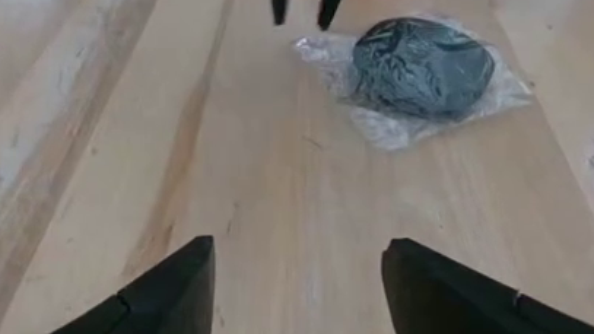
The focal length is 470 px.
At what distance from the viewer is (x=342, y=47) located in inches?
11.57

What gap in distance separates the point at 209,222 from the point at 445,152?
125 millimetres

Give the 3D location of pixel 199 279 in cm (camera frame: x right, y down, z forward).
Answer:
(-1.8, 2.0, 8.4)

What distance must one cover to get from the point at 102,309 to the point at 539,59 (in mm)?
326

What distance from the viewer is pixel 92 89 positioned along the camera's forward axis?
0.231 m

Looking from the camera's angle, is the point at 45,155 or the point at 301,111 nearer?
the point at 45,155

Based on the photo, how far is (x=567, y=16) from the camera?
0.371m

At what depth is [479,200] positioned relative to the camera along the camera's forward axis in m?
0.224

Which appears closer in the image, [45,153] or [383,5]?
[45,153]

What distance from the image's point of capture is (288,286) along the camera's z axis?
0.176 meters

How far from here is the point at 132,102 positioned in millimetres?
229

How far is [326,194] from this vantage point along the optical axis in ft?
0.690

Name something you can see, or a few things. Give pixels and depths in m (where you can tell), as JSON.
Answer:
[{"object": "crinkled clear wrapper", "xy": [326, 50]}, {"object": "grey disc", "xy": [422, 63], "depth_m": 0.252}]

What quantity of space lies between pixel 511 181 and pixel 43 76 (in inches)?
9.37

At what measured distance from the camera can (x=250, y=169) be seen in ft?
0.696

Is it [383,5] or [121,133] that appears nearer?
[121,133]

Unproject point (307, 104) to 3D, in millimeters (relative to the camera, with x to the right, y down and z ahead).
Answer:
(5, -33, 251)

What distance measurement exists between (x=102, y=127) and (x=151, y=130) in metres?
0.022
